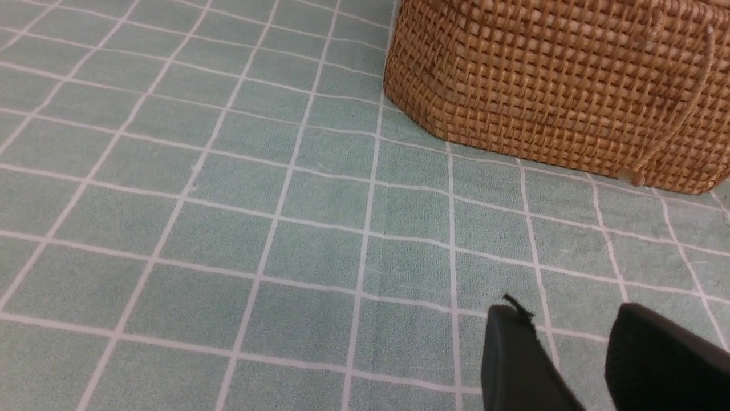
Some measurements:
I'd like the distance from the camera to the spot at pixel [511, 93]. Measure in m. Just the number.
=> 0.307
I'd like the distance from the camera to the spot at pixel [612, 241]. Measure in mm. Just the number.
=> 301
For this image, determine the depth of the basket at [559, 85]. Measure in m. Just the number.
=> 0.301
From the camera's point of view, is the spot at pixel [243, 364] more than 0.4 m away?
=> nope
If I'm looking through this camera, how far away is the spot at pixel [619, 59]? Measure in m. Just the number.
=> 0.288
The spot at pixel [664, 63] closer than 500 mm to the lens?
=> yep
